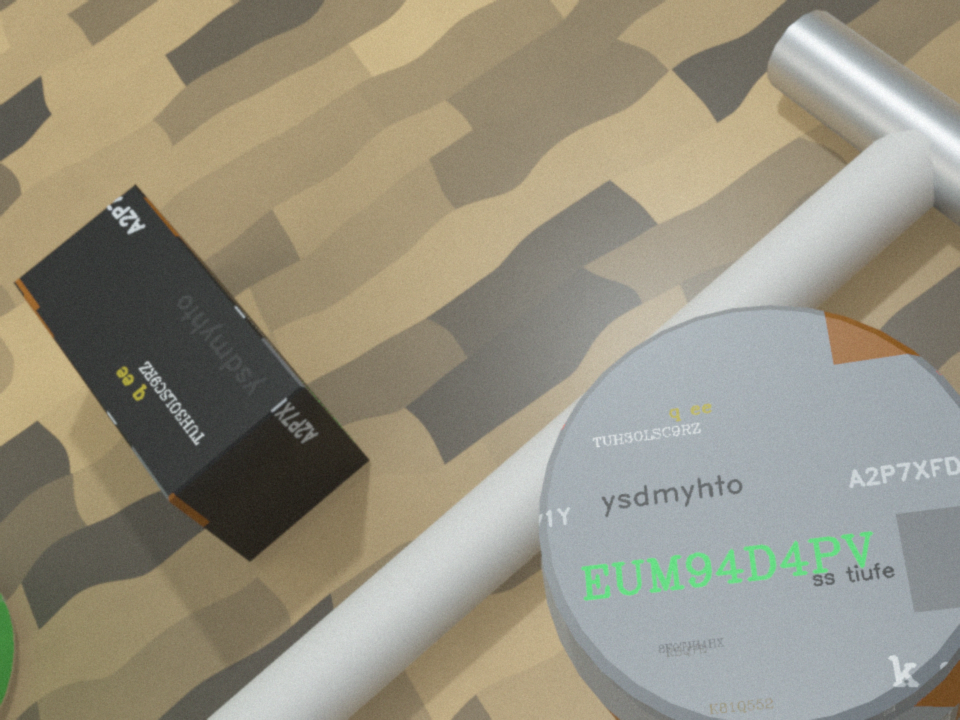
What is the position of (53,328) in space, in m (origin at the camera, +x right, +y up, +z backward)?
(-0.124, 0.009, -0.398)

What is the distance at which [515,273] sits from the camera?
43.1 cm

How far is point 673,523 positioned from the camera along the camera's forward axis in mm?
244

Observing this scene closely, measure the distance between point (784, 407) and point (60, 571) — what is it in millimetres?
264

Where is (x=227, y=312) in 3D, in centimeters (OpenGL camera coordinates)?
(-7.1, 1.3, -38.5)

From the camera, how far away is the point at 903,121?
38.9cm

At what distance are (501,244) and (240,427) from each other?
0.114 meters

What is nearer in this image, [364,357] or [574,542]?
[574,542]

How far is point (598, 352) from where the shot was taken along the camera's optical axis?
41.1cm

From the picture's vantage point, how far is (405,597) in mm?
365

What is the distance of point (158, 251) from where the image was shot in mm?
401

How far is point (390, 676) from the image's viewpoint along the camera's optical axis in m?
0.369

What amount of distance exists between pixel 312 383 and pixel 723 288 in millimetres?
134

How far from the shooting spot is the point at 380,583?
0.370m

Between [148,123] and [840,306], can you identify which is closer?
[840,306]

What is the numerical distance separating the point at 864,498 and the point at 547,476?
0.057 metres

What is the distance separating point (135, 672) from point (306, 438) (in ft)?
0.297

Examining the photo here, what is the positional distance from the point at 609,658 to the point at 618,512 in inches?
1.05

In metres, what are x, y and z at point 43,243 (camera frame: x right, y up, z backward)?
(-0.155, 0.041, -0.487)

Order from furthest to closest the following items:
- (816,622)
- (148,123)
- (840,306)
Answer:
(148,123), (840,306), (816,622)

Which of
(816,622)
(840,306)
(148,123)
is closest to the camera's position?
(816,622)

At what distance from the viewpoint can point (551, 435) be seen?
0.376 meters

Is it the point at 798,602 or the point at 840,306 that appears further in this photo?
the point at 840,306
